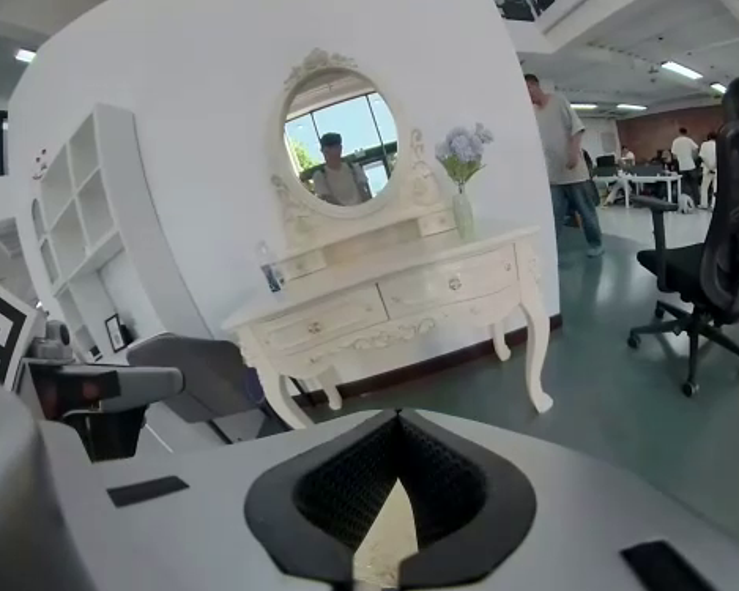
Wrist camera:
Would you say pixel column 330, row 153 or pixel column 210, row 254 is farther from the camera?
pixel column 210, row 254

Q: distance between pixel column 416, row 148 and pixel column 377, row 122? In metres, please. Roughly is fine. Leave out the unit.
0.20

How much distance separates the camera from pixel column 498, row 104? In metres, please. Roughly is fine. Leave out the unit.
0.76

What distance separates pixel column 330, row 153 from pixel column 210, row 254? In metres, please. Roughly is fine. Leave out the unit.
0.72

Tell me the distance between the camera and pixel column 572, row 397. In metres, please. Roughly is fine. Leave out the unit.
0.75

I need the actual distance from pixel column 523, row 145 to pixel column 572, row 397, not the on-screen one. In metres, please. Roughly is fine. Leave out the unit.
1.14

